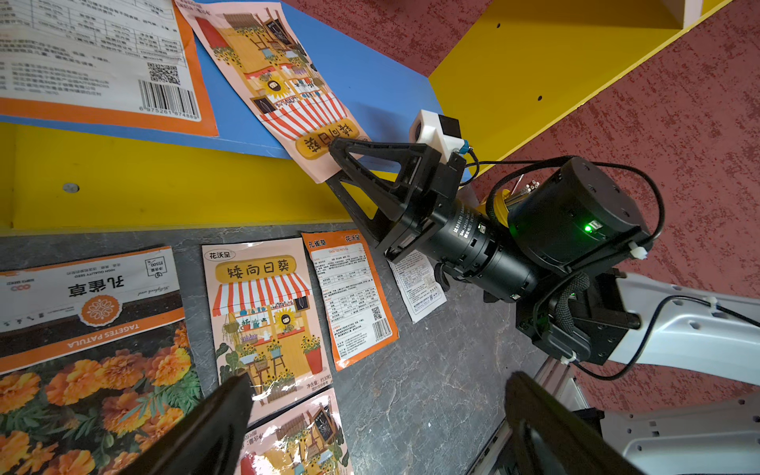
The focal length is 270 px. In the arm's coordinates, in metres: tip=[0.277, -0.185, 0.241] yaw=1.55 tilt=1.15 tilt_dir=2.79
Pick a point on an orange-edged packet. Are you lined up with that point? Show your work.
Orange-edged packet: at (82, 61)
Where the gripper would land, going straight down: (233, 405)
Gap right in the picture ≈ -0.155 m
Gap up in the picture ≈ 0.154 m
Picture right, in the arm's axes = (cos(yaw), sin(yaw)) = (cos(1.55), sin(1.55)) = (0.021, 1.000)
Picture up, in the arm's axes = (-sin(yaw), cos(yaw)) = (-1.000, 0.021)
Move = gap right × picture right + gap up × picture up = -0.155 × (0.021, 1.000) + 0.154 × (-1.000, 0.021) = (-0.157, -0.152) m
New position = tip + move = (0.277, -0.185) + (-0.157, -0.152) = (0.120, -0.337) m
Distance to move = √((-0.157)² + (-0.152)²) = 0.219 m
Lined up (within 0.02 m)? 0.219 ≥ 0.02, so no
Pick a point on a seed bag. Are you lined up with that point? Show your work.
Seed bag: at (283, 82)
Where the gripper would land, going straight down: (233, 405)
Gap right in the picture ≈ -0.052 m, ignoring height (the point only appears right of the landing spot because of the viewpoint)
Gap up in the picture ≈ 0.240 m
Picture right, in the arm's axes = (cos(yaw), sin(yaw)) = (cos(1.55), sin(1.55)) = (0.021, 1.000)
Picture up, in the arm's axes = (-sin(yaw), cos(yaw)) = (-1.000, 0.021)
Move = gap right × picture right + gap up × picture up = -0.052 × (0.021, 1.000) + 0.240 × (-1.000, 0.021) = (-0.241, -0.047) m
New position = tip + move = (0.277, -0.185) + (-0.241, -0.047) = (0.036, -0.232) m
Distance to move = √((-0.241)² + (-0.047)²) = 0.246 m
Lined up (within 0.02 m)? 0.246 ≥ 0.02, so no
